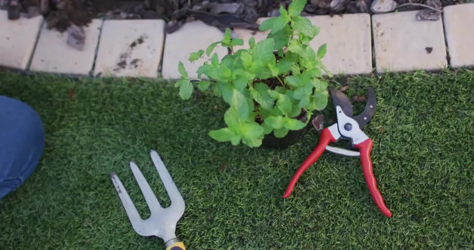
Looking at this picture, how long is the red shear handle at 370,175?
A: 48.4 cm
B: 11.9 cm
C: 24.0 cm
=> B
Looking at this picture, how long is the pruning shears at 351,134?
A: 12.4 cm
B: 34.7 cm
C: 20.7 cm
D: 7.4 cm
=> C
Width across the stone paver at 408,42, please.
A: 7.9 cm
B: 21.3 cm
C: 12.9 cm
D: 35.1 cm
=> C
